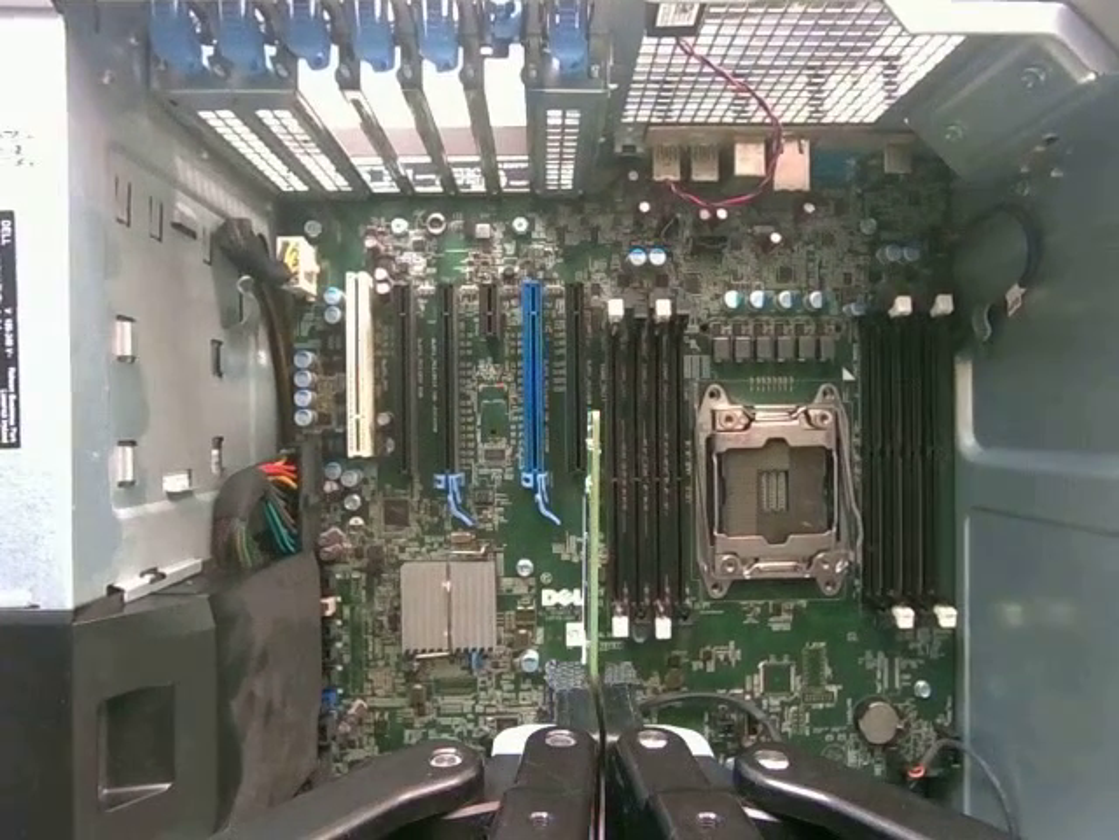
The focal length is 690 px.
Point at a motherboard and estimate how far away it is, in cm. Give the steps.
Location: (565, 476)
Opposite edges: (326, 481), (945, 461)
Size in the image = sqrt((945 - 326)**2 + (481 - 461)**2) = 619 px
Physical size ~ 30.0 cm
Distance from the camera = focal length * physical size / size in the image = 690 * 30.0 / 619 = 33.4 cm
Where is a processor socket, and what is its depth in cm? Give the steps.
Location: (766, 464)
Opposite edges: (769, 406), (774, 578)
Size in the image = sqrt((774 - 769)**2 + (578 - 406)**2) = 172 px
Physical size ~ 8.2 cm
Distance from the camera = focal length * physical size / size in the image = 690 * 8.2 / 172 = 32.9 cm
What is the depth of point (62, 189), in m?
0.18
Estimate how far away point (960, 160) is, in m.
0.28
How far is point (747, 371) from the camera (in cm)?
33.5
